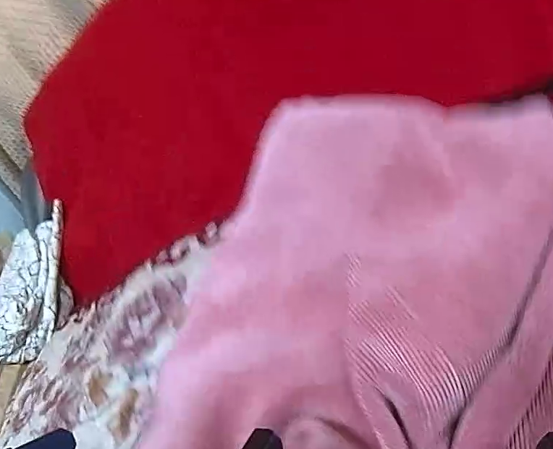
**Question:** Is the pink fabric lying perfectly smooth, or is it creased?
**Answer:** Creased in places.

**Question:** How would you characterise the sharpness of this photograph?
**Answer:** Soft and somewhat blurred.

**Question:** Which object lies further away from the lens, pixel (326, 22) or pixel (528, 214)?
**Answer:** Pixel (326, 22) is more distant.

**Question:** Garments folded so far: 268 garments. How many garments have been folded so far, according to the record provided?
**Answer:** According to the record, 268 garments have been folded so far.

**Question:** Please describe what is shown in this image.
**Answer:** The image shows pieces of red and pink fabric, the pink one partly ribbed, lying over a floral-patterned cloth, with dark tips visible along the lower edge.

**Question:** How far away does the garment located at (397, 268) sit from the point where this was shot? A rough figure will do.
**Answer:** The camera is 7 inches from the garment located at (397, 268).

